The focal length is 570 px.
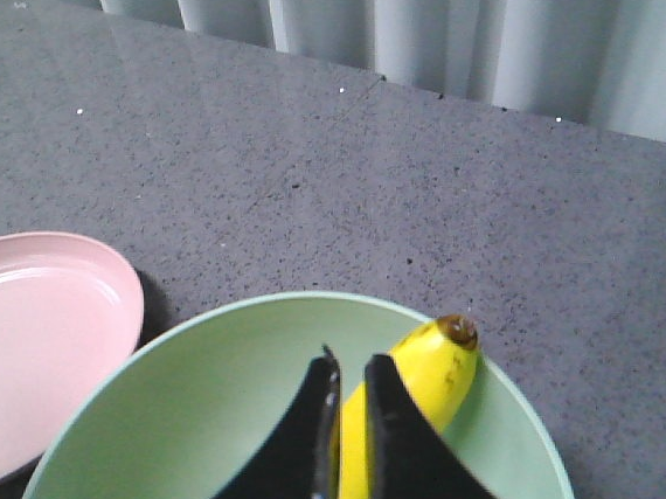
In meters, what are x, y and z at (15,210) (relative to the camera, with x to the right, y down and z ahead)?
(-0.261, -0.032, 0.480)

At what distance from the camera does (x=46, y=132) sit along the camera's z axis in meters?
0.57

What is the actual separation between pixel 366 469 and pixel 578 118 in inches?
20.78

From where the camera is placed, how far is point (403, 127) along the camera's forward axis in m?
0.53

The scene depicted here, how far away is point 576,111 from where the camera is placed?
0.53 meters

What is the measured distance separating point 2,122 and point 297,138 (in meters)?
0.30

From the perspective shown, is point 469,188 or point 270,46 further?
point 270,46

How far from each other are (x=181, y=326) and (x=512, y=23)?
0.41m

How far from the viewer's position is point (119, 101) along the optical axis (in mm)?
601

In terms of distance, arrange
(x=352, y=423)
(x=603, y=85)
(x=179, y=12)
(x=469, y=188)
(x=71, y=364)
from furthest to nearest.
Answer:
(x=179, y=12)
(x=603, y=85)
(x=469, y=188)
(x=71, y=364)
(x=352, y=423)

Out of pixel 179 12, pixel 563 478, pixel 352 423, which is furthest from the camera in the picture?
pixel 179 12

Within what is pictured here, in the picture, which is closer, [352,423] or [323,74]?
[352,423]

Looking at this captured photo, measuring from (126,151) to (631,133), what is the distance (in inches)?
18.07

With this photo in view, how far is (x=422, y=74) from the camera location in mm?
586

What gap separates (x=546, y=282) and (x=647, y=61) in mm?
228

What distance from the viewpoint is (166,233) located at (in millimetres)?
448

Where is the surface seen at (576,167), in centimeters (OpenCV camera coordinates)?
(20.2, -6.8, 47.3)

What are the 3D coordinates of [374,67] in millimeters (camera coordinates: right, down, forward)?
(45, -198, 620)

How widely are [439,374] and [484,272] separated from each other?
0.19m

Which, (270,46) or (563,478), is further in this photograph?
(270,46)

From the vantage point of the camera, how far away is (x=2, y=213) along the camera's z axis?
0.48 metres

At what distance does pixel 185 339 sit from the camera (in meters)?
0.26

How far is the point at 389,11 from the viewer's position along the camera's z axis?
1.816 ft
